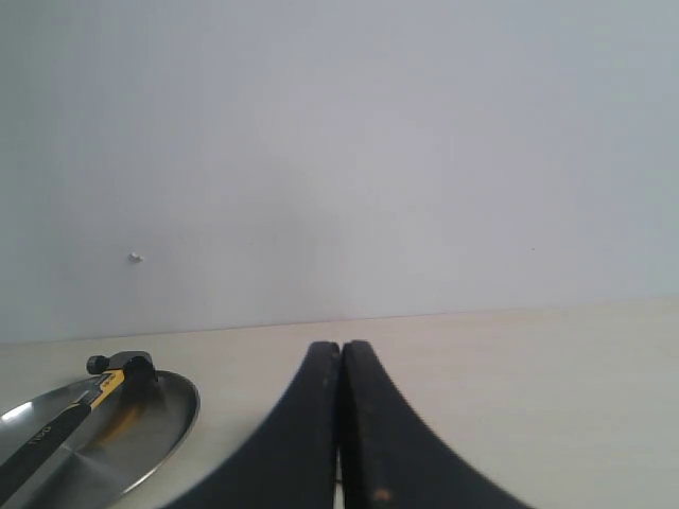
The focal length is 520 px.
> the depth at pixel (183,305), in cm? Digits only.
75.5
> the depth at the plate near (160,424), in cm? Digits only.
55.3
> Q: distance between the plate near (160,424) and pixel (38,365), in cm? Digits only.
31.8
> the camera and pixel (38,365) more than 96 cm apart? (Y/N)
N
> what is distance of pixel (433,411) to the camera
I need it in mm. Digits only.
502
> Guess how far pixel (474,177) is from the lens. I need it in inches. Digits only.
24.3
